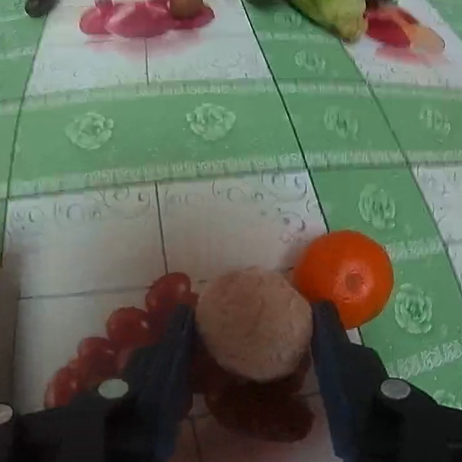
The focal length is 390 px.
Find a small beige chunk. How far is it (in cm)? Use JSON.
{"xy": [252, 318], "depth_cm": 11.2}
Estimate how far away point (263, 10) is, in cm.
24.7
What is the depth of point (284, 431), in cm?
12.1
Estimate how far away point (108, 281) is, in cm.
13.8
